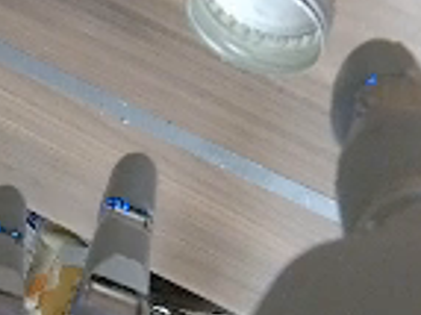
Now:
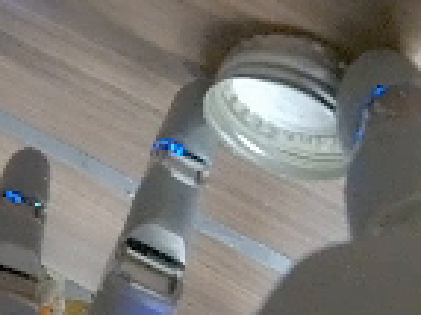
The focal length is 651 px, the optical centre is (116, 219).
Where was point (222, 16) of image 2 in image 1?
out of view
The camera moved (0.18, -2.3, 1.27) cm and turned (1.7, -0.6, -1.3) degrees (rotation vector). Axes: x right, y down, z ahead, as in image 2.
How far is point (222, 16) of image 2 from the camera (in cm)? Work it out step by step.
Same point in image 1: out of view, so can't triangulate
Depth by eye ≈ 15.4 cm
